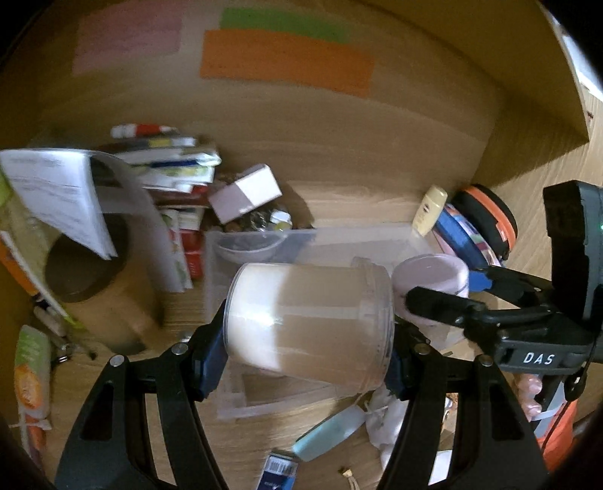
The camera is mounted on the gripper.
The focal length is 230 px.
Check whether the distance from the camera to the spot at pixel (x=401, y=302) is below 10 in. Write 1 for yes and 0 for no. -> 1
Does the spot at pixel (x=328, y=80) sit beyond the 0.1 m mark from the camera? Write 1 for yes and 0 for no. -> 1
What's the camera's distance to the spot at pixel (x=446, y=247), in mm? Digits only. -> 371
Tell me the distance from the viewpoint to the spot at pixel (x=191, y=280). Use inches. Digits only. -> 10.0
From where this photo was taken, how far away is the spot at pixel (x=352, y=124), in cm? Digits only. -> 27.5
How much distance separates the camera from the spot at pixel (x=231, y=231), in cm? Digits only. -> 23.8
